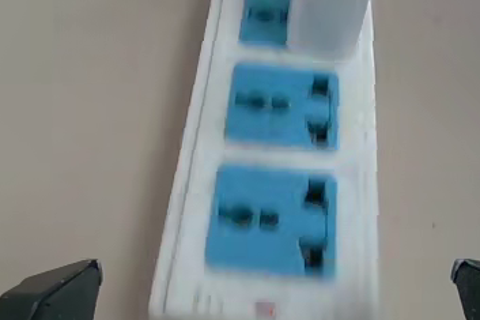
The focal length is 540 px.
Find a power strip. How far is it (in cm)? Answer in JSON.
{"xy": [267, 283], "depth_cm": 13.1}
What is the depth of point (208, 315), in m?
0.13
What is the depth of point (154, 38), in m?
0.22
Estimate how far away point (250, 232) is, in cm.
13.7
